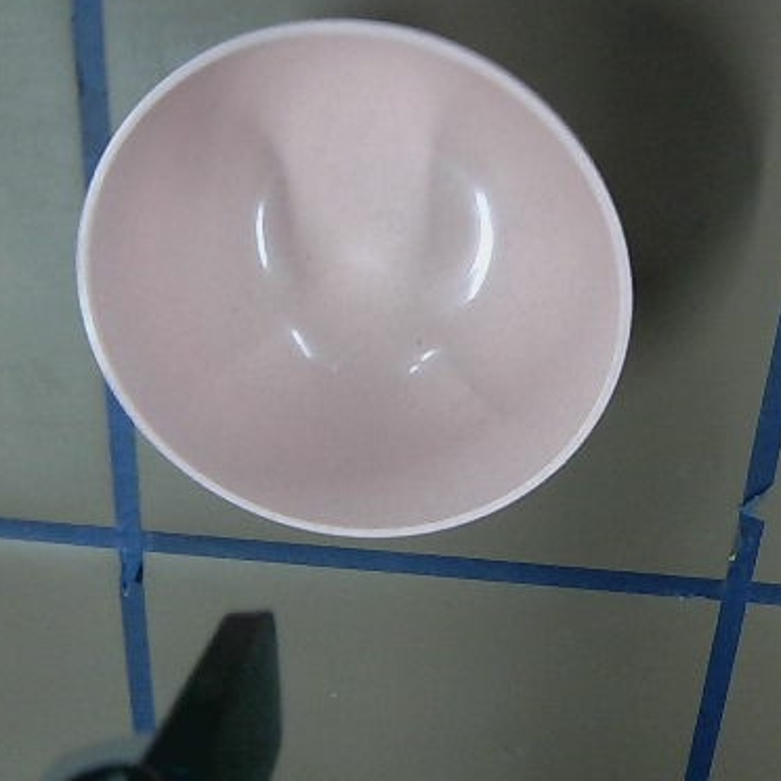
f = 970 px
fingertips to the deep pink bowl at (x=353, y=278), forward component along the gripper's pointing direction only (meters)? The deep pink bowl at (x=353, y=278): 0.178 meters.
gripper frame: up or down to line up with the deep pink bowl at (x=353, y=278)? It's up in the gripper's frame.
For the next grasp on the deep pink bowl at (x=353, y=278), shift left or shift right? Left.
